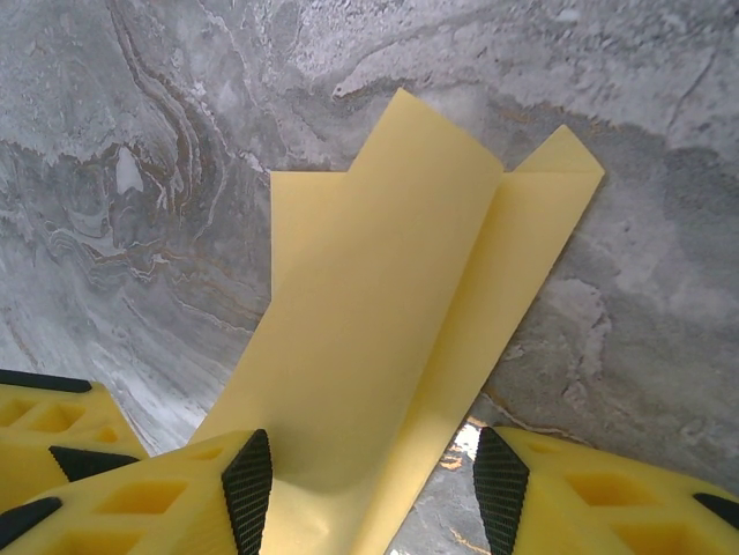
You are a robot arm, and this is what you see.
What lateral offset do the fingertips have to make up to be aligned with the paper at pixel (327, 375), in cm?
I'd say 1.0 centimeters to the left.
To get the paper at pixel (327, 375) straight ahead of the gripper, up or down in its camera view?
I'd say up.
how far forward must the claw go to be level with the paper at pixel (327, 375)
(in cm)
Looks like 0.9 centimeters.
